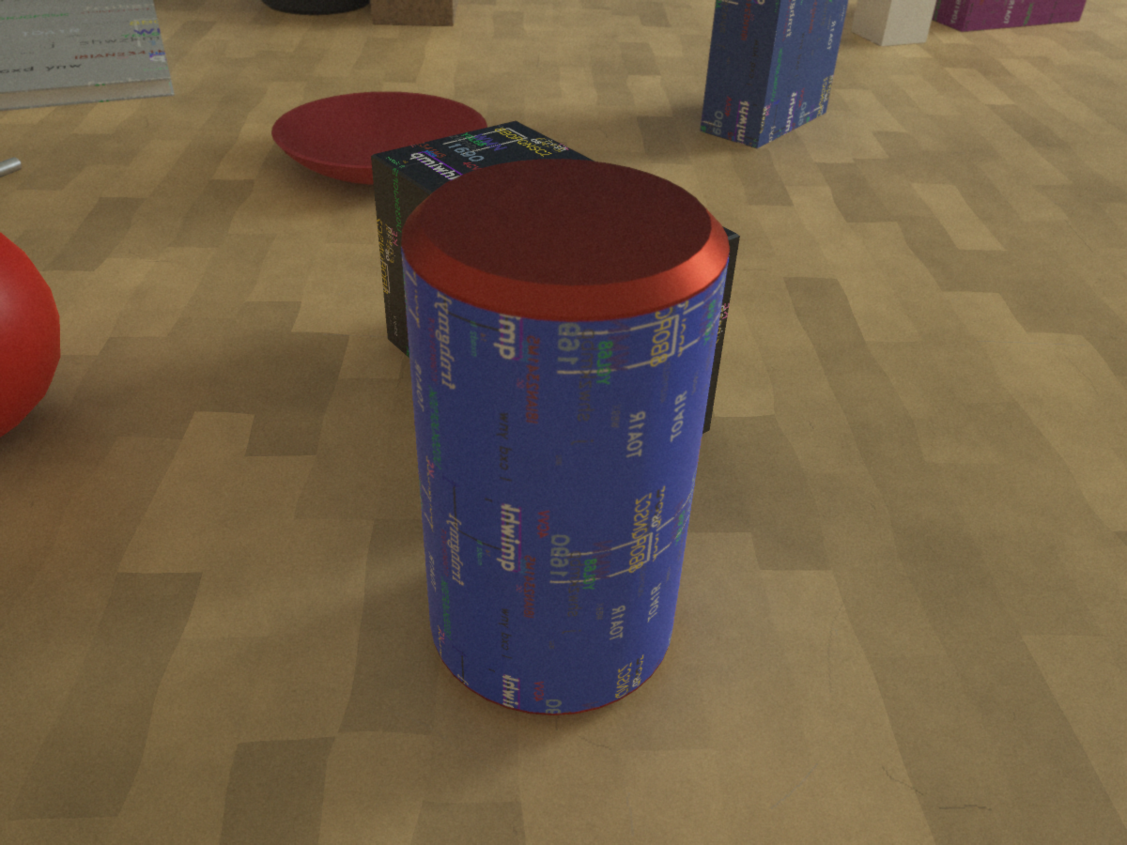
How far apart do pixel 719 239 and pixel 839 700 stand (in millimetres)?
129

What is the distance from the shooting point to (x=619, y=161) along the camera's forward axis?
53.2 cm

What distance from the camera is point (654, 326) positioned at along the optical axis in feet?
0.573

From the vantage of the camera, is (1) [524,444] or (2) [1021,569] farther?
(2) [1021,569]

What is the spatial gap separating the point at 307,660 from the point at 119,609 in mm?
57

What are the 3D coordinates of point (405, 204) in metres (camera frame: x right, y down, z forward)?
(-0.054, -0.074, 0.325)

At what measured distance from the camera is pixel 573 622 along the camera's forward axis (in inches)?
8.55

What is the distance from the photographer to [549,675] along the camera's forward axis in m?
0.228

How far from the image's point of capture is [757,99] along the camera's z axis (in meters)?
0.539

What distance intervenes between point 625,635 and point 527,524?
0.148 feet

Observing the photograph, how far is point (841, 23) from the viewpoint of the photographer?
0.569 meters

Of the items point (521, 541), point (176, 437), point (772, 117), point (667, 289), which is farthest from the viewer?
point (772, 117)

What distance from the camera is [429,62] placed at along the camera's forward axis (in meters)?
0.663

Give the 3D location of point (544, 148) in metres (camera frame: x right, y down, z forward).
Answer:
(-0.007, -0.097, 0.341)

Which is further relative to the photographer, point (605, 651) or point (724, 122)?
point (724, 122)

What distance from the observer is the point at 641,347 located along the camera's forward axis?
17.6 cm
